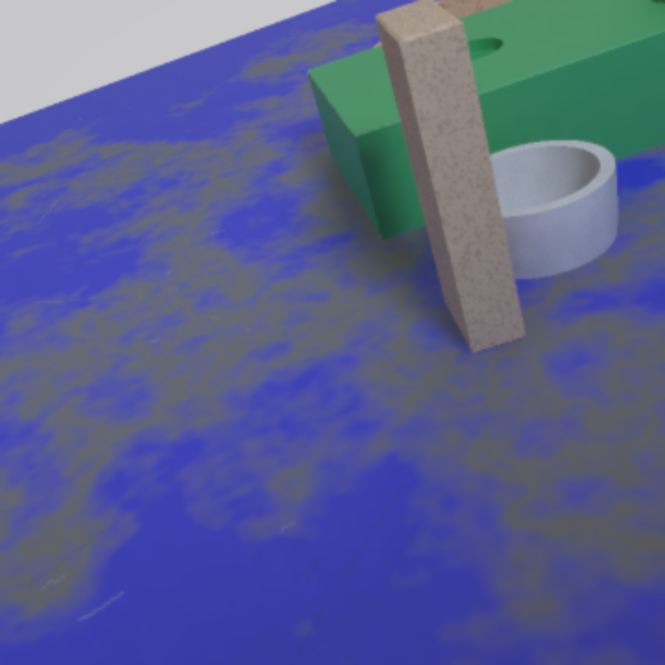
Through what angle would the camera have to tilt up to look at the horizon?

About 30°

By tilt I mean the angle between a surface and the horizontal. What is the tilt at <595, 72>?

About 90°

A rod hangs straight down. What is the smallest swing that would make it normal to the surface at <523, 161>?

About 86°

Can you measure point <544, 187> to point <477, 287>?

About 3.4 inches

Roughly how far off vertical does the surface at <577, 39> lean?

About 90°

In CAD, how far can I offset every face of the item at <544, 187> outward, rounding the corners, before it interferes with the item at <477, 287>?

About 0.2 inches

